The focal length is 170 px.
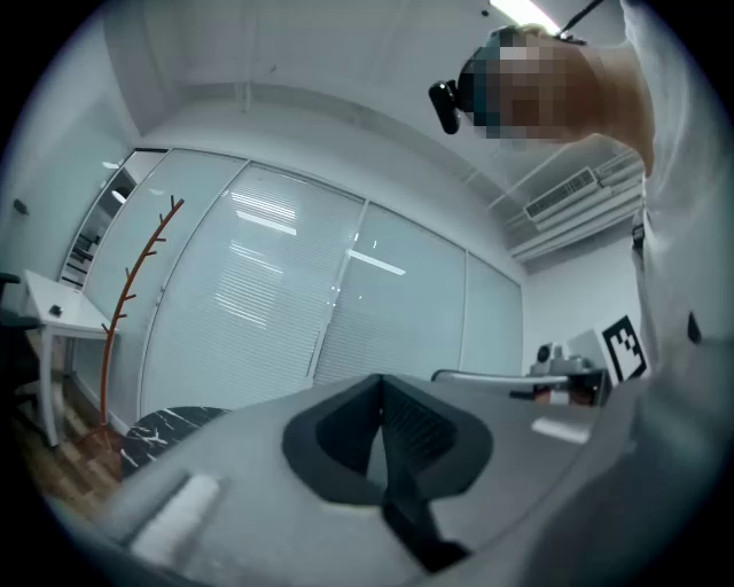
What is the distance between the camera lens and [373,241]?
4.506ft

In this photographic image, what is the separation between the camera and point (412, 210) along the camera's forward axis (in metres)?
1.603

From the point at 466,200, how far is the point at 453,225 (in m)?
0.688

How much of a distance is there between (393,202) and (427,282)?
830mm

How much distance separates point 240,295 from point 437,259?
1.611 meters

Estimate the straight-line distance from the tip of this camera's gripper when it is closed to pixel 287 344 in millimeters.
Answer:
1043

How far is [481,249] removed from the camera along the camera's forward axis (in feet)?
6.098

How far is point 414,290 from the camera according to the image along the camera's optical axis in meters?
1.394

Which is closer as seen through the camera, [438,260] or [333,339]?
[333,339]

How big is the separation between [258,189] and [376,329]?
143.6cm

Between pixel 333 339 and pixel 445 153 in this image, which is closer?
pixel 333 339

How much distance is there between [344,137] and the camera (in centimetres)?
158.7

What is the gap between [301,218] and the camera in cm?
120.1

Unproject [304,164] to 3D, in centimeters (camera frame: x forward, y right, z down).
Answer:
(131.8, -60.6, -116.9)

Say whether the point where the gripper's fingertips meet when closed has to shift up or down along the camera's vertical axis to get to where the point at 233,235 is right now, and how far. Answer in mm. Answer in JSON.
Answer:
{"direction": "up", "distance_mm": 445}

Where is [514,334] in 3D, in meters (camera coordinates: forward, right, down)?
(1.755, 1.781, 0.527)

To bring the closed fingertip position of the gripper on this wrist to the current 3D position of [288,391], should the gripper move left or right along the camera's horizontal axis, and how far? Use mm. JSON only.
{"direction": "left", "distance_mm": 503}

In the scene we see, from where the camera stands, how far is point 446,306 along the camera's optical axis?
147.1cm

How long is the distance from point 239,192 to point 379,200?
1.192m

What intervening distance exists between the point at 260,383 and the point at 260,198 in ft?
4.292

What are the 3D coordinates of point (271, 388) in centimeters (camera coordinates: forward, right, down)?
(87.1, -59.3, 57.5)

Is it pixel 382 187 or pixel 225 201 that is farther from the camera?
pixel 382 187

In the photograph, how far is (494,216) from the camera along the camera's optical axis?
2254 millimetres

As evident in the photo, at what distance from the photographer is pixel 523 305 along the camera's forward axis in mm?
1939

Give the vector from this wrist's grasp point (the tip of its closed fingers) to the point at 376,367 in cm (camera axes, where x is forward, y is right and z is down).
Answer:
(103.2, 3.4, 47.2)
